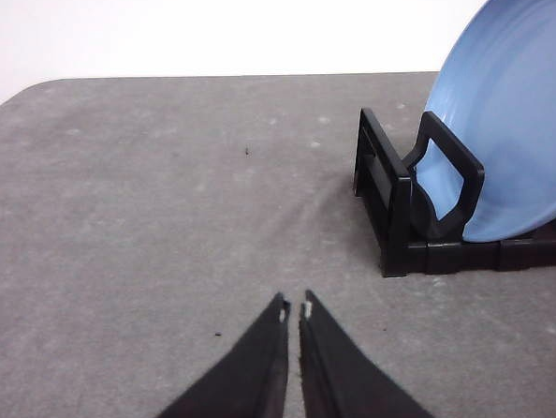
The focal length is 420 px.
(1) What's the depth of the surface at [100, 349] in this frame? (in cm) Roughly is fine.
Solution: 28 cm
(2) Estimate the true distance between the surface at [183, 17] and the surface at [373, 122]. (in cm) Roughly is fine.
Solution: 46 cm
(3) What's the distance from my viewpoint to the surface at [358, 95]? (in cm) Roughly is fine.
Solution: 65 cm
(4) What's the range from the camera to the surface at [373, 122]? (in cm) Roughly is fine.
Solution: 37 cm
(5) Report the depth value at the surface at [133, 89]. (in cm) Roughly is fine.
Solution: 70 cm
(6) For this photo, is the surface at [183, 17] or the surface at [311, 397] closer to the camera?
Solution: the surface at [311, 397]
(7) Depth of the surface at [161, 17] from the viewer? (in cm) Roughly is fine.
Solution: 69 cm
